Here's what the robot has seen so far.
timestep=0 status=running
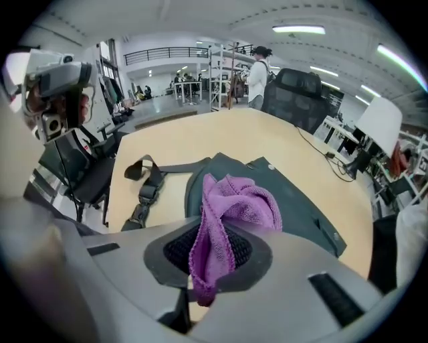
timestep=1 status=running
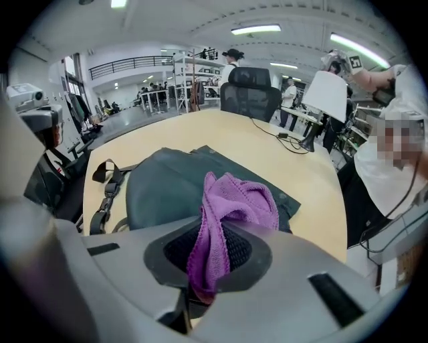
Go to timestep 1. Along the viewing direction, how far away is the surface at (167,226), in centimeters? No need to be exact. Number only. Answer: 8
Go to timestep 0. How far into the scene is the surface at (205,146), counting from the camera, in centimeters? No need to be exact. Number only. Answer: 35
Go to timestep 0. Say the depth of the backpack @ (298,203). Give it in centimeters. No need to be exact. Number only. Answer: 17
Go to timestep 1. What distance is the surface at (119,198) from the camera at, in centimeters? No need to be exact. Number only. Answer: 19
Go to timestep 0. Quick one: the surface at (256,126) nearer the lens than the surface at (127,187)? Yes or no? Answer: no
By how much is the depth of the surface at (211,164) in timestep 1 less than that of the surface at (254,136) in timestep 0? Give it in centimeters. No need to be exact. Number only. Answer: 15
